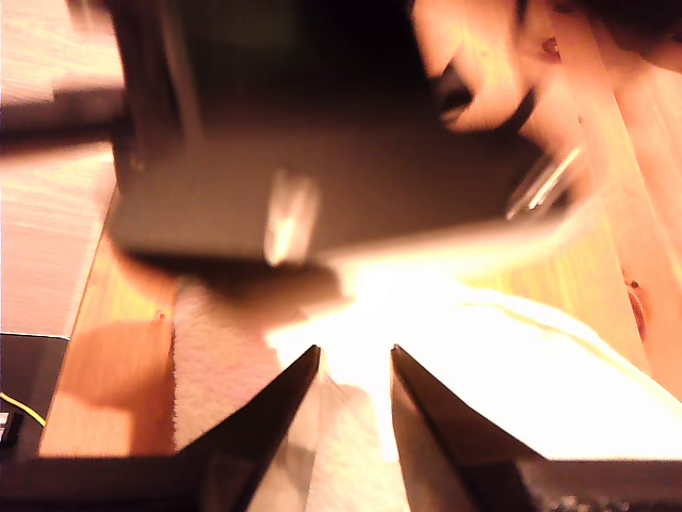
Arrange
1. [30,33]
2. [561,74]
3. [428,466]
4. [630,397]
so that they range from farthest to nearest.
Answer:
1. [30,33]
2. [561,74]
3. [630,397]
4. [428,466]

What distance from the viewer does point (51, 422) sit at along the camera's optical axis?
0.204 m

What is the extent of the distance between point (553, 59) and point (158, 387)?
0.407m

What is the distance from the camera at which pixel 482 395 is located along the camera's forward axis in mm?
262

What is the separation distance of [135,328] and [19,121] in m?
0.127

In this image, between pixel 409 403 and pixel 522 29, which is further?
pixel 522 29

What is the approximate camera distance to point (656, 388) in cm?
28.9

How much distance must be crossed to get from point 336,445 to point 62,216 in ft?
3.381

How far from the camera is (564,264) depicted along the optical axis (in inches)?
12.61

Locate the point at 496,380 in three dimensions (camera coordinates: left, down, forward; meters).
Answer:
(-0.082, 0.069, 0.268)

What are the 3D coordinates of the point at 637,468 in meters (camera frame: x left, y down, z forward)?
(-0.033, 0.024, 0.056)

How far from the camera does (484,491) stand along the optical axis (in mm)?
65

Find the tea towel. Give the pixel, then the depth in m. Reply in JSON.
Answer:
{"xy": [512, 362], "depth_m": 0.276}

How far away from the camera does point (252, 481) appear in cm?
7.1

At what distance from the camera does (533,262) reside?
314 mm

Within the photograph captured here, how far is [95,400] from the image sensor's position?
21.2cm

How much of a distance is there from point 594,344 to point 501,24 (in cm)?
29.1

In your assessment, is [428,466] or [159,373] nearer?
[428,466]
